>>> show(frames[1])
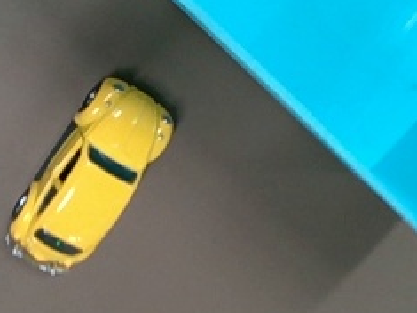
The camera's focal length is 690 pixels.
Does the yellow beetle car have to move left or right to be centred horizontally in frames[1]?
right
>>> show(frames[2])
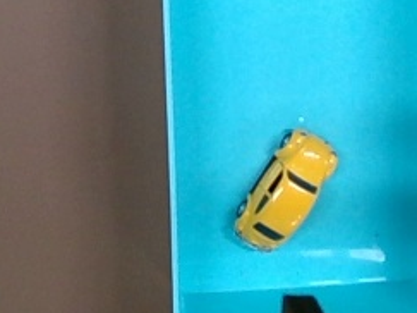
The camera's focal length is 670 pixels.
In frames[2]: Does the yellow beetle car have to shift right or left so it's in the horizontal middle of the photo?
left
